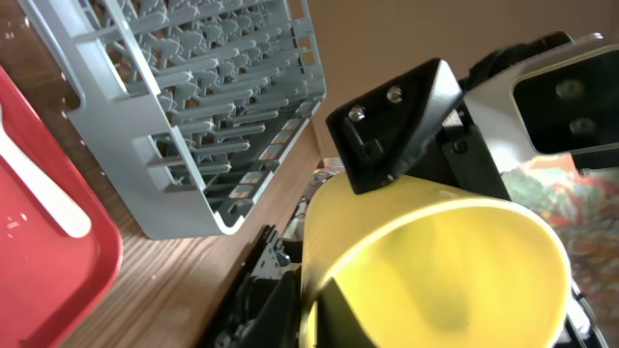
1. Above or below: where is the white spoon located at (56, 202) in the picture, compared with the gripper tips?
The white spoon located at (56, 202) appears above the gripper tips in the picture.
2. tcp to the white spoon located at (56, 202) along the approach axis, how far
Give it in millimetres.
Estimated 152 millimetres.
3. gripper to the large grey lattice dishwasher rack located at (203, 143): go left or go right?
Going by the photo, left.
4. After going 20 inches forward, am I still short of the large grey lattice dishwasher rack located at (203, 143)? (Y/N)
N.
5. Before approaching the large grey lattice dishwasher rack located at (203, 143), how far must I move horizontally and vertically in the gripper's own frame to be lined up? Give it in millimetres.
Shift 149 millimetres to the left and 81 millimetres down.
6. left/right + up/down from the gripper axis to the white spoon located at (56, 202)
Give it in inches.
To center the white spoon located at (56, 202) on the tool axis, the gripper moves 8.3 inches to the left and 2.5 inches down.
